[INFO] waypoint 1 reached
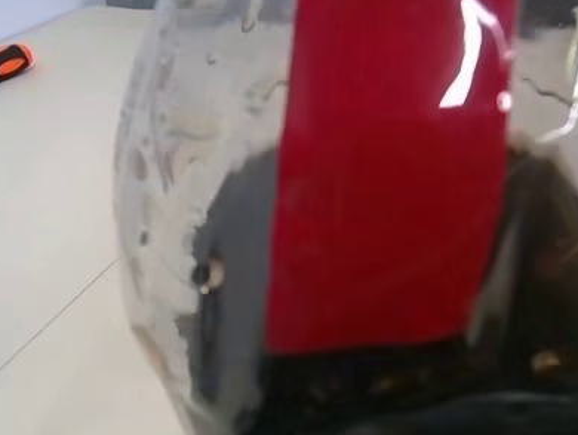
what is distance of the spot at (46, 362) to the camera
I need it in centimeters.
roughly 25.5 centimetres

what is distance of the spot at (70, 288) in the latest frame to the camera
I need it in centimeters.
roughly 29.9 centimetres

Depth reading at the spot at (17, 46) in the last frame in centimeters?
roughly 60.9 centimetres

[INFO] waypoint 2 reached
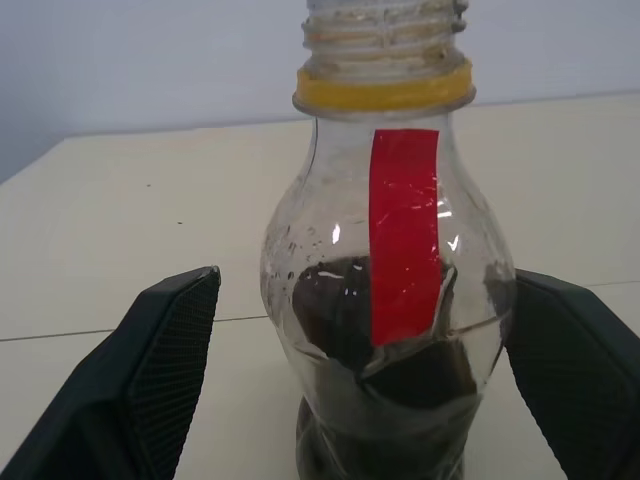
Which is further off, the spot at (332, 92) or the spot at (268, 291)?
the spot at (268, 291)

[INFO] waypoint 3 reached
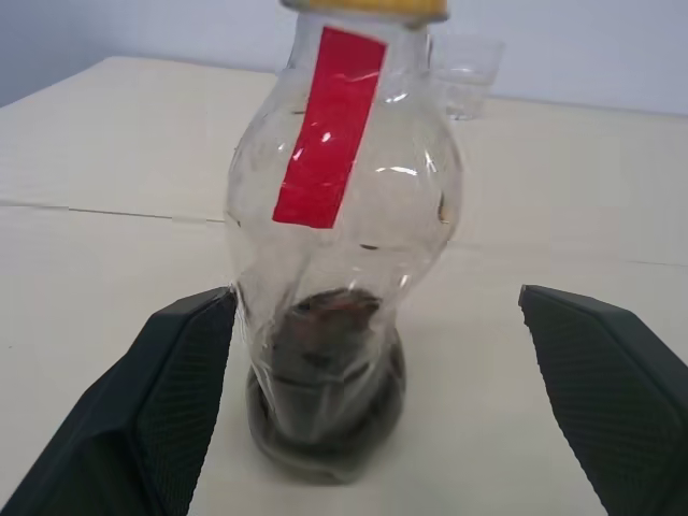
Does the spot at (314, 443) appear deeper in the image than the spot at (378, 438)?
no

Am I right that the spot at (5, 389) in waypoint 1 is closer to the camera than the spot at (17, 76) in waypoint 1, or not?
yes

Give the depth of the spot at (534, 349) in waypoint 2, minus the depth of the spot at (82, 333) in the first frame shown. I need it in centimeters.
-19.0 centimetres

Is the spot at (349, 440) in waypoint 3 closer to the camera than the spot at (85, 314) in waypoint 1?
yes

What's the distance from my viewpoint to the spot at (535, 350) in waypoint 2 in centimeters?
roughly 7.9 centimetres

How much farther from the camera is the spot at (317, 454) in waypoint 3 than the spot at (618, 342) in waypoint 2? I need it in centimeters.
6.5 centimetres

